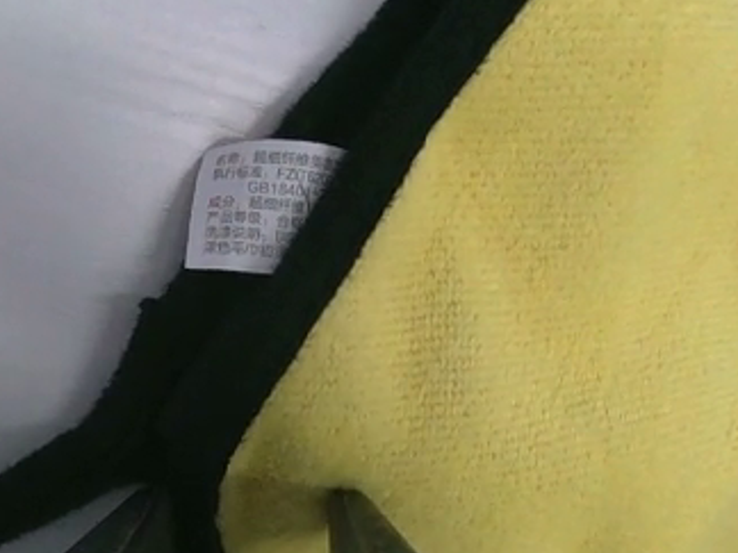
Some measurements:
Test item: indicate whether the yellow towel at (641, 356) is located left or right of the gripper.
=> The answer is right.
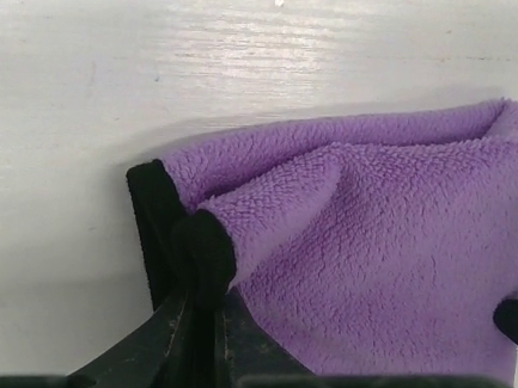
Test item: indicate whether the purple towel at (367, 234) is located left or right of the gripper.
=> The answer is right.
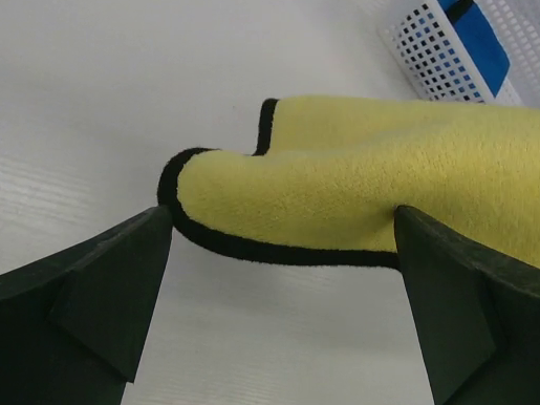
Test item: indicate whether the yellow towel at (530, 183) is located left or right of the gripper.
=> The answer is right.
